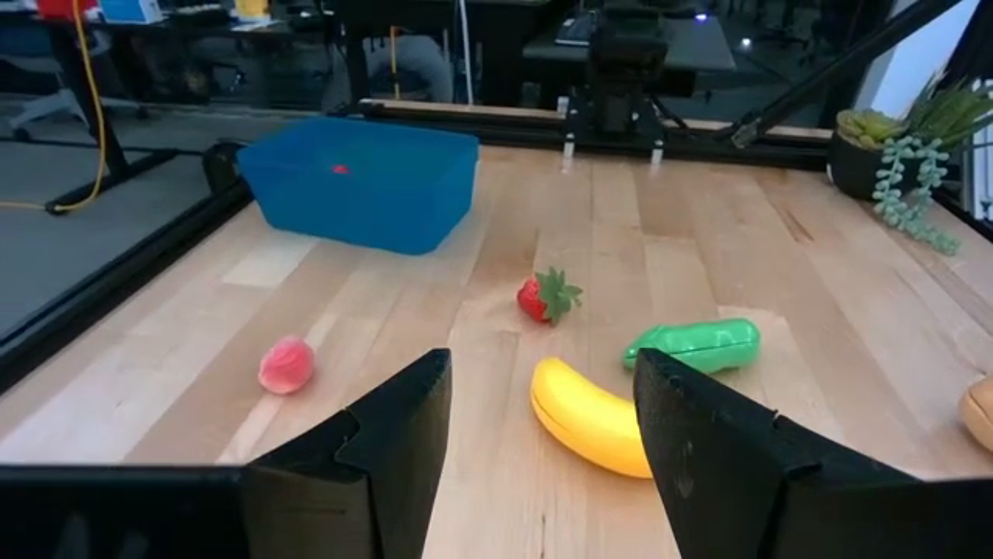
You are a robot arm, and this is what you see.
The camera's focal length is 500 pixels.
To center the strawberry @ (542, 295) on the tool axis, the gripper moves 1.7 centimetres to the right and 6.7 centimetres down.
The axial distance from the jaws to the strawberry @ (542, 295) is 21.9 centimetres.
